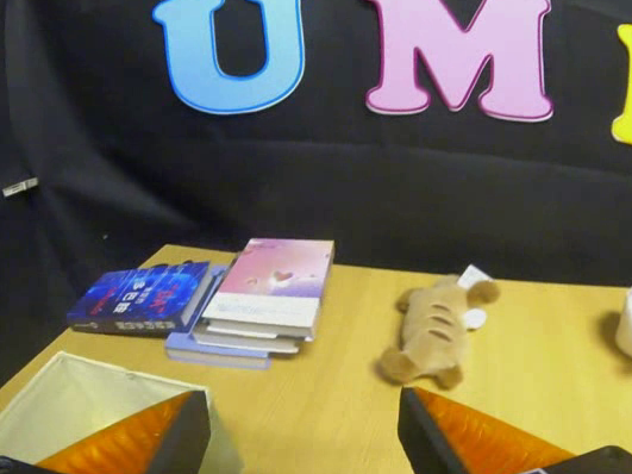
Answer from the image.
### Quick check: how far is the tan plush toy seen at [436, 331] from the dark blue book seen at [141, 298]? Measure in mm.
481 millimetres

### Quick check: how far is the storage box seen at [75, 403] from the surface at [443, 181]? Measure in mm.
729 millimetres

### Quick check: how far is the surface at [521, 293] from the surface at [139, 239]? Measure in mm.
950 millimetres

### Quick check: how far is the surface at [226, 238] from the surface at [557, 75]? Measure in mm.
834 millimetres

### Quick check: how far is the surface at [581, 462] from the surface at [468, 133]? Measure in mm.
695 millimetres

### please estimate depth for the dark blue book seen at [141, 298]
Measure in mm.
619 millimetres

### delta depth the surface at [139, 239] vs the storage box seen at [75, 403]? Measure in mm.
654 millimetres

